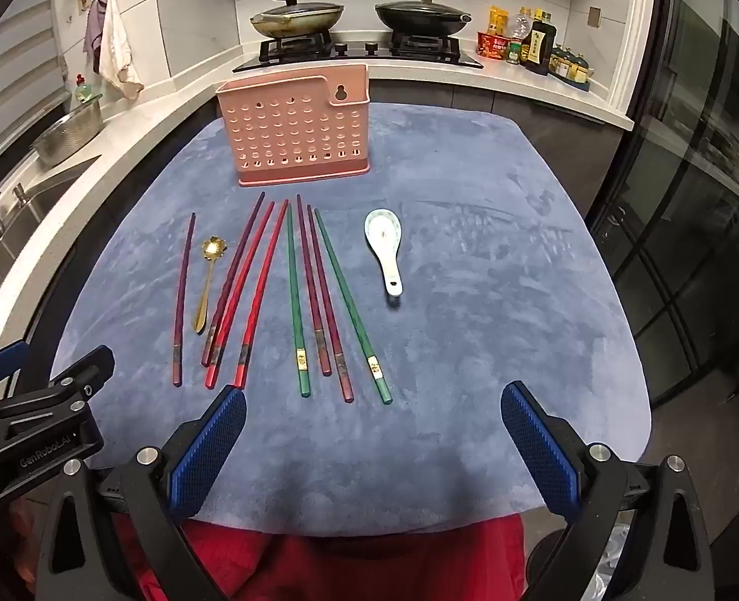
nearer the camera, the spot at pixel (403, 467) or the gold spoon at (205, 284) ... The spot at pixel (403, 467).
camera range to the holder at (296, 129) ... 13.5 inches.
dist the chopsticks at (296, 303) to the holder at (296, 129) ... 8.8 inches.
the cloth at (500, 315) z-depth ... 10.9 inches.
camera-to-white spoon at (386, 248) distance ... 12.4 inches.
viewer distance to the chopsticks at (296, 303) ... 11.2 inches.
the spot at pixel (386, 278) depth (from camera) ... 10.9 inches.
